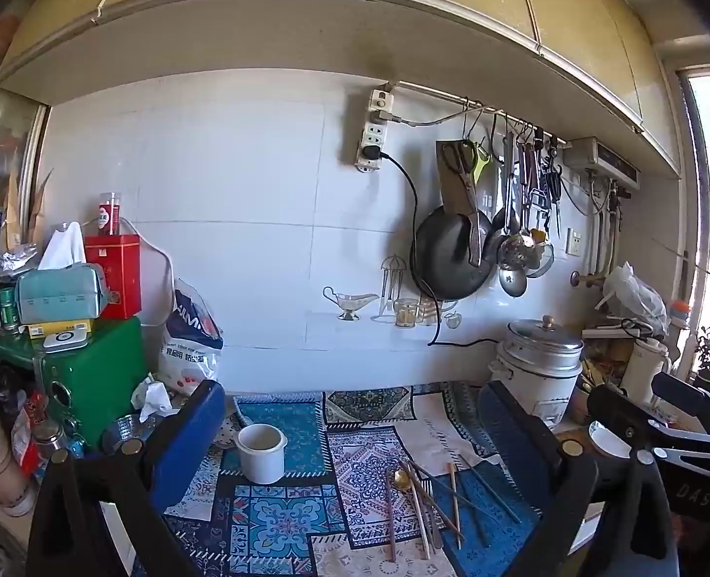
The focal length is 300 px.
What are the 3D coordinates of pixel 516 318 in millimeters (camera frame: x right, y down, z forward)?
(485, 88, 815)

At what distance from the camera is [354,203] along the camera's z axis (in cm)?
66.4

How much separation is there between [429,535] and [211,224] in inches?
29.60

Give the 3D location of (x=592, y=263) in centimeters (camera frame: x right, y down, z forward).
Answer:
(85.5, -9.6, 83.7)

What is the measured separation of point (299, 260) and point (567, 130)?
2.661 feet

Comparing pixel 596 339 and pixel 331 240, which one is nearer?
pixel 331 240

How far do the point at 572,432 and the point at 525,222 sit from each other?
0.593 meters

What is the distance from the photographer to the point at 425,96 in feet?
2.062

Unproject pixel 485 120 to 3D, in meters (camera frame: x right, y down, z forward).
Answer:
(0.353, -0.455, 0.671)

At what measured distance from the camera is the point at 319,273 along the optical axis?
2.240 ft

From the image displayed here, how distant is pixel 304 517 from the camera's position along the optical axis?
0.398m

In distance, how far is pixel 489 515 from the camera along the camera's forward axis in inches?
15.63

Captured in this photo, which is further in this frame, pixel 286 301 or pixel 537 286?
pixel 537 286

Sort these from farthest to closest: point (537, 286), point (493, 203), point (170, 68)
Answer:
point (537, 286), point (493, 203), point (170, 68)

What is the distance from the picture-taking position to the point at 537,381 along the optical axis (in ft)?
1.950

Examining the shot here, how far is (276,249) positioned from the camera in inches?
25.76

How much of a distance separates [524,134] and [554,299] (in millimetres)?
528

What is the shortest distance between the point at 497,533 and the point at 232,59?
1.088m

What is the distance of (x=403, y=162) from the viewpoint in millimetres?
661

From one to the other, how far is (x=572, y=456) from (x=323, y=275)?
0.644 metres

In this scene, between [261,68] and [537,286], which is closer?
[261,68]

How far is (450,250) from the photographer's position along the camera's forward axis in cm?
64.5

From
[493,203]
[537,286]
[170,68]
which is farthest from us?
[537,286]
